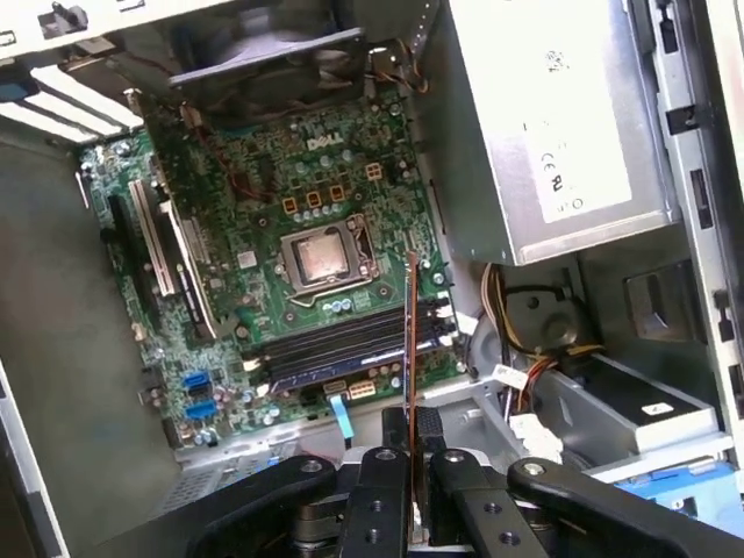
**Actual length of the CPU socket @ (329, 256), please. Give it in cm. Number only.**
6.7

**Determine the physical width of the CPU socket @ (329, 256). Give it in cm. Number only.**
4.7

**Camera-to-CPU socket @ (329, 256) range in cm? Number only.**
34.9

